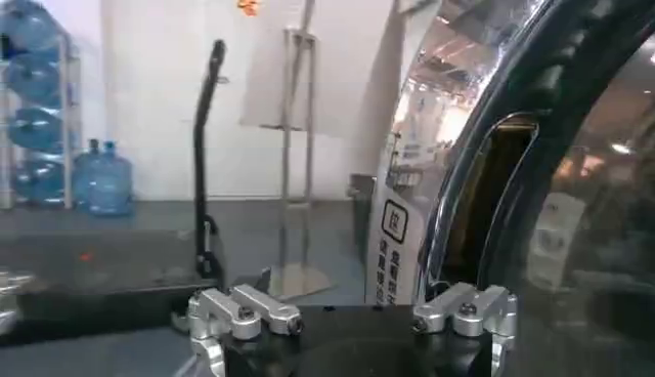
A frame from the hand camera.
Operator: What's the range from the camera to point 95,23? Roughly is fine. Tell me briefly.
Robot: That's 183 centimeters.
Operator: Tell me the distance between the camera and point 55,140. Roughly is fine. Tell me briefly.
Robot: About 178 centimeters from the camera.
Operator: What's the z-distance of point 39,100 from the camera? Roughly is fine. Tell me briefly.
Robot: Point 39,100 sits about 172 centimeters away.
Operator: What's the 3D distance point 55,140 to point 80,173? Roughly is fine. Tell me briefly.
Robot: Roughly 20 centimeters in a straight line.
Operator: Find out if point 95,26 is farther than 300 centimeters from the camera
True or false?
Robot: False
Operator: Point 39,100 is how far from point 44,148? Roughly is fine. Tell me briefly.
Robot: Looks like 24 centimeters.
